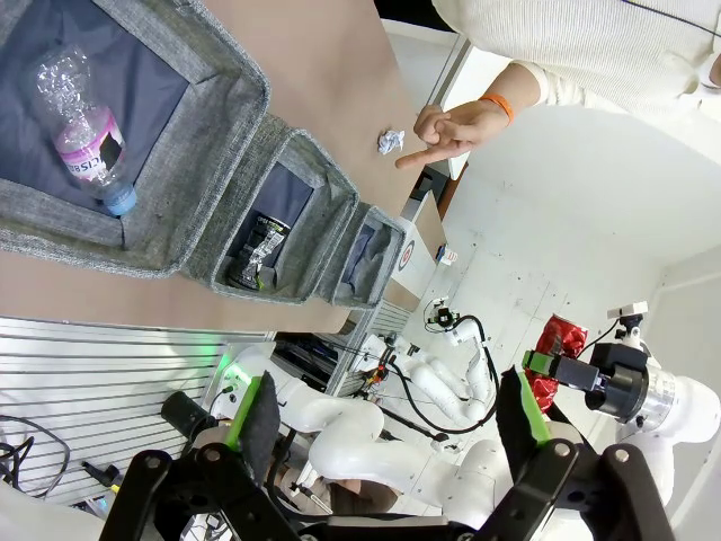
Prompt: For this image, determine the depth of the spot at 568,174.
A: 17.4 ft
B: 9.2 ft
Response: B

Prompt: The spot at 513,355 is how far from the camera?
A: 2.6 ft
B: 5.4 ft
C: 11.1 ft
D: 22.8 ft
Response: C

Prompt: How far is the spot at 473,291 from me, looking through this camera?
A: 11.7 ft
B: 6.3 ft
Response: A

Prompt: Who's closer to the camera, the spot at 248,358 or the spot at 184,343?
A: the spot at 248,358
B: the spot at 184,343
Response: B

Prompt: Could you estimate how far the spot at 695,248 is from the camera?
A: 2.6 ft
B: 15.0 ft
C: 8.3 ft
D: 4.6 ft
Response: C

